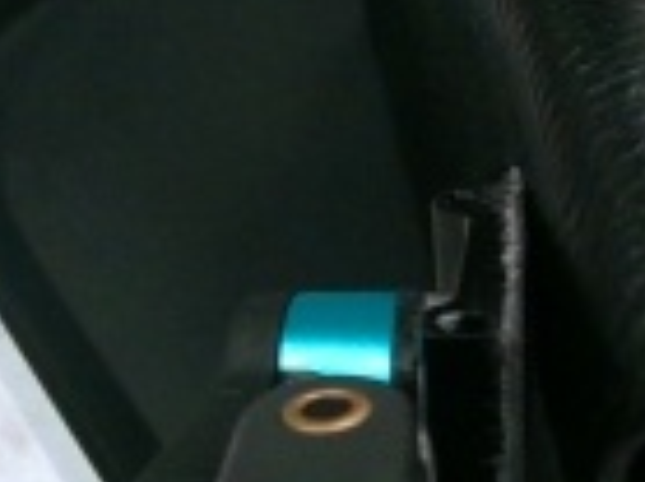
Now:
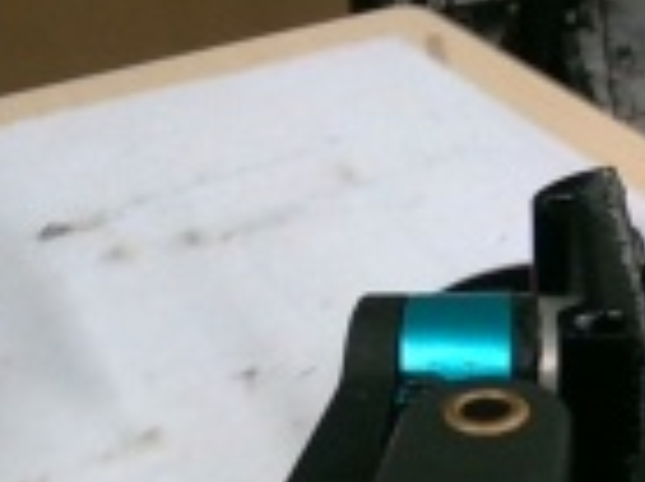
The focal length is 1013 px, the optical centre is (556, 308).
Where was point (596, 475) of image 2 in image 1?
on the gripper
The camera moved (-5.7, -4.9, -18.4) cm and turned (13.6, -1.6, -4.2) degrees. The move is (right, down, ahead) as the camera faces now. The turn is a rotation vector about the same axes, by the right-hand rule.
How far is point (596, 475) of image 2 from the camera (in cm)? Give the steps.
In image 1: it moves with the camera, so can't triangulate
Depth ≈ 8.4 cm
